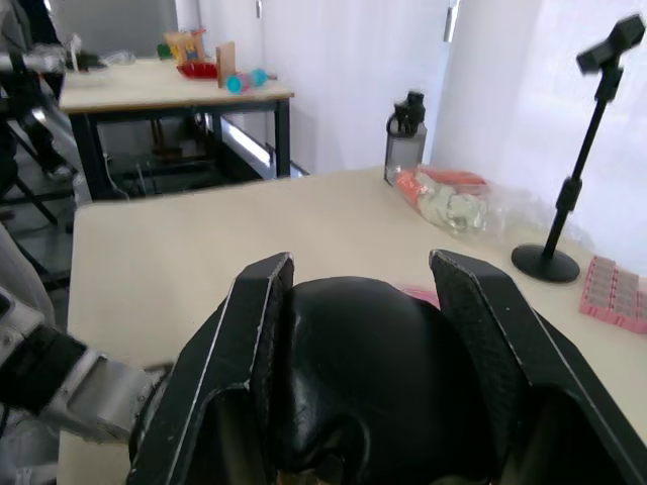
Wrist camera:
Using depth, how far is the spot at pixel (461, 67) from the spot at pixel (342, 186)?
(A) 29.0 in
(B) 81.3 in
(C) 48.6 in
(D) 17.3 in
D
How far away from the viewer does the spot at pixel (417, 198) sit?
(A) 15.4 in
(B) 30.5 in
B
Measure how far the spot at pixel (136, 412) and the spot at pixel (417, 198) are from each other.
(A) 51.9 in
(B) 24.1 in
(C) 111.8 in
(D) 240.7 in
B
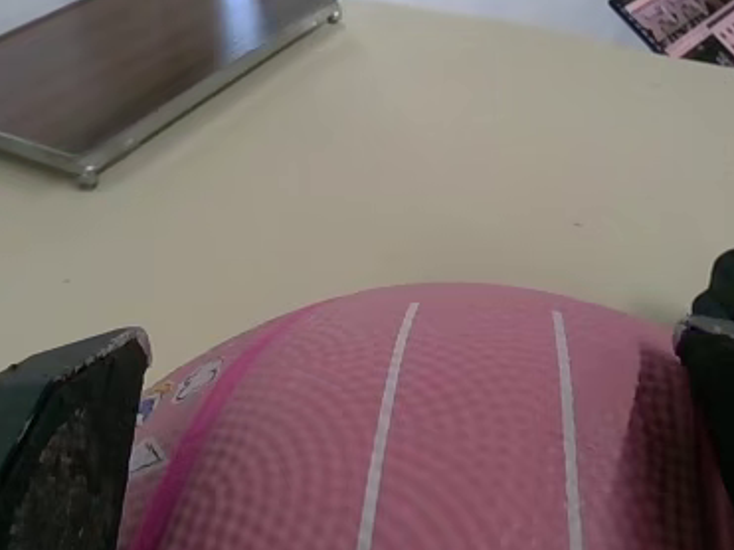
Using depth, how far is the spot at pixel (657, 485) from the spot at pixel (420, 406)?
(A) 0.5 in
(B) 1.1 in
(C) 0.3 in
B
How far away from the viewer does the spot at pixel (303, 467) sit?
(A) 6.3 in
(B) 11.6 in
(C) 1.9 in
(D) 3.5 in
D
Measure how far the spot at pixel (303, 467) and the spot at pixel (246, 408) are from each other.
0.6 in
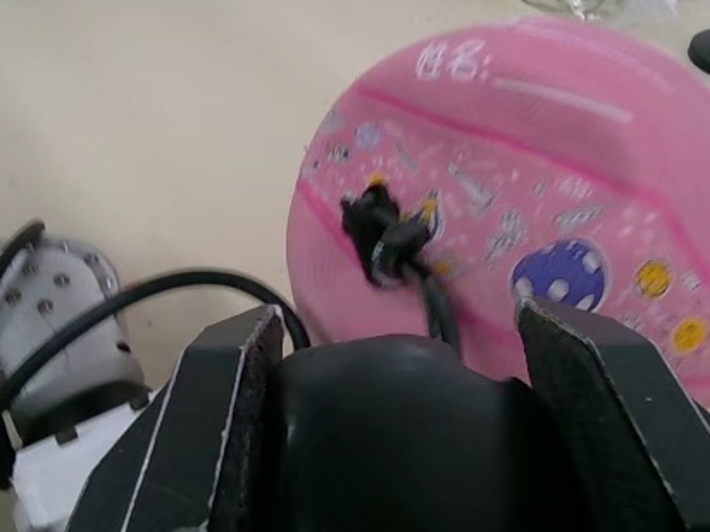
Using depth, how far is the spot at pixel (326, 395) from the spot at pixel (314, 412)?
0.1 in
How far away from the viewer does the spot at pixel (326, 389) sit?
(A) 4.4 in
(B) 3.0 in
B
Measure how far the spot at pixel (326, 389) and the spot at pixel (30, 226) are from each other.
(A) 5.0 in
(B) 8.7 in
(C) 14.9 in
B
